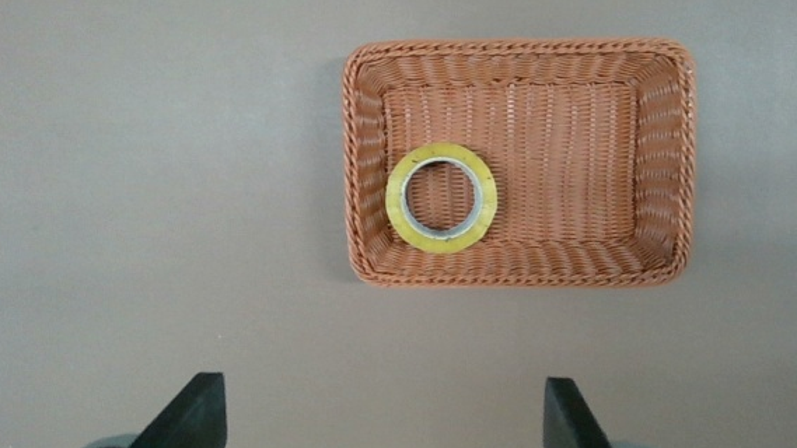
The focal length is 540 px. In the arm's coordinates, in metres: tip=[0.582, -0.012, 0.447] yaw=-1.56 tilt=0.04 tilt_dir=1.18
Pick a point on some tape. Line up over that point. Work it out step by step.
Tape: at (441, 241)
Going straight down, the gripper lands at: (425, 232)
Gap right in the picture ≈ 0.017 m
Gap up in the picture ≈ -0.010 m
Picture right, in the arm's axes = (cos(yaw), sin(yaw)) = (cos(-1.56), sin(-1.56)) = (0.011, -1.000)
Picture up, in the arm's axes = (-sin(yaw), cos(yaw)) = (1.000, 0.011)
Move = gap right × picture right + gap up × picture up = 0.017 × (0.011, -1.000) + (-0.010) × (1.000, 0.011) = (-0.010, -0.017) m
New position = tip + move = (0.582, -0.012) + (-0.010, -0.017) = (0.572, -0.029) m
Length of the move = √((-0.010)² + (-0.017)²) = 0.01972 m
Lined up before the move (within 0.02 m)? 0.01972 < 0.02, so yes
